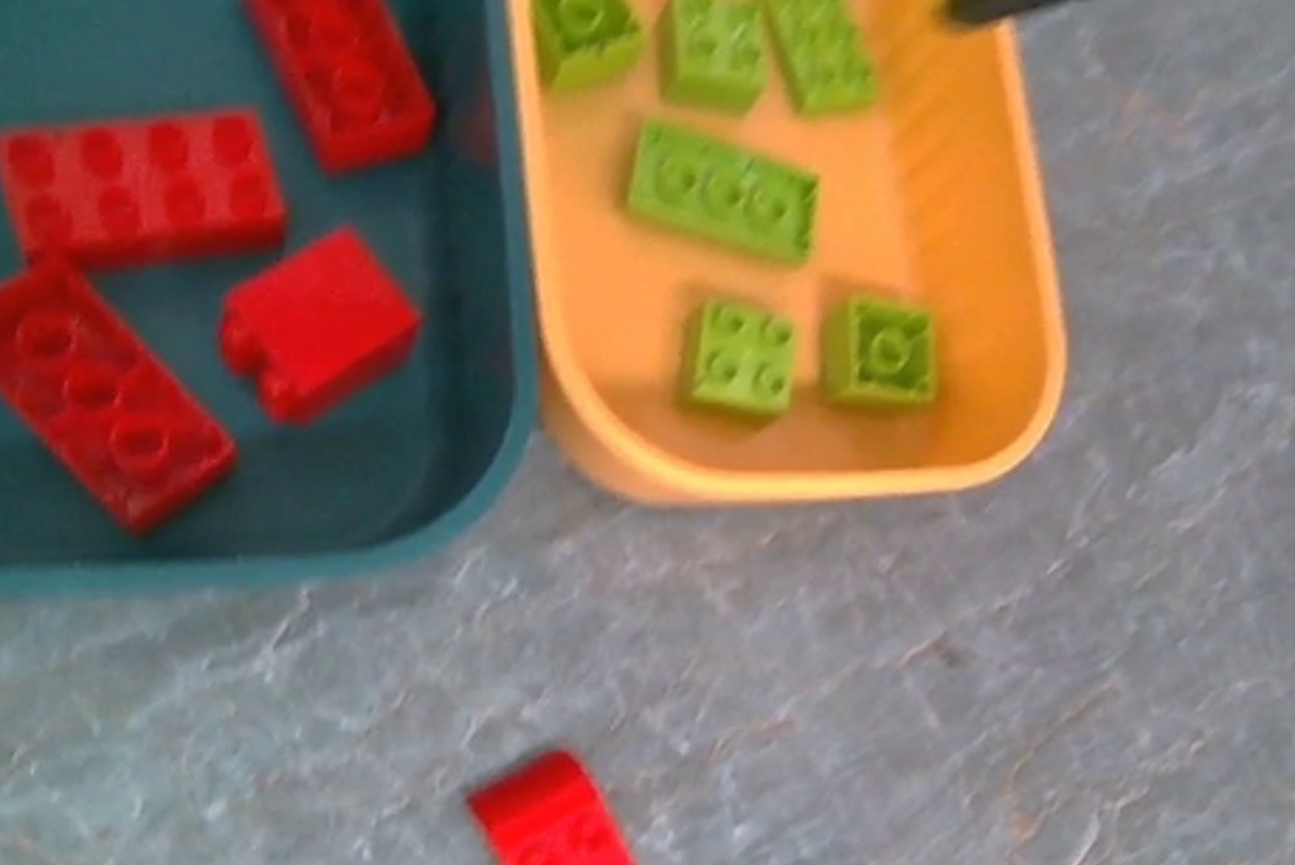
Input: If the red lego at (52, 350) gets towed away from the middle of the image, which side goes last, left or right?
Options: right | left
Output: right
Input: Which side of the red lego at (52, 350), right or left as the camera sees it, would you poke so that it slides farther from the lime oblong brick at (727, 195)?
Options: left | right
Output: right
